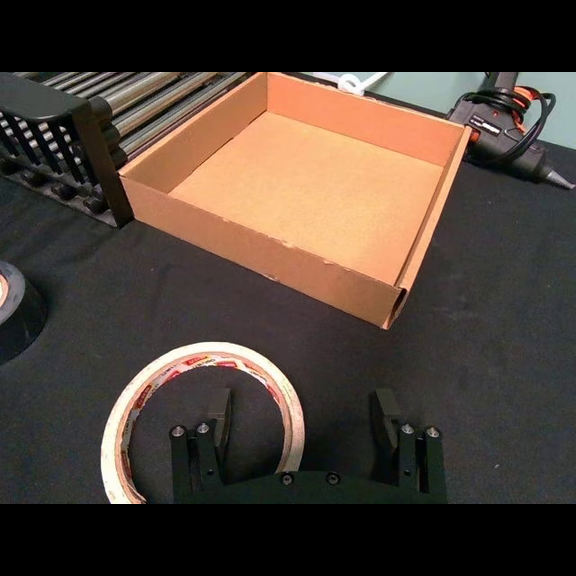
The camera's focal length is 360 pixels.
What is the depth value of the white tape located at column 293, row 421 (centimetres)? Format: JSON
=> {"result_cm": 17.1}
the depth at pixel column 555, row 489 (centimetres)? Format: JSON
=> {"result_cm": 16.5}
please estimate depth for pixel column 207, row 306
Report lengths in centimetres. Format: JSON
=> {"result_cm": 21.8}
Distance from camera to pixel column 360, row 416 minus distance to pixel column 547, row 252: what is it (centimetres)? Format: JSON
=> {"result_cm": -8.0}
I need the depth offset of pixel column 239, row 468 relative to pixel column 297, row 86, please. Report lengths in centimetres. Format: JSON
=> {"result_cm": -17.0}
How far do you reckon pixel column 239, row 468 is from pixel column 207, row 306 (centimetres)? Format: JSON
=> {"result_cm": 9.5}
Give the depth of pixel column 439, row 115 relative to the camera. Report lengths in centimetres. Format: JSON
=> {"result_cm": 38.5}
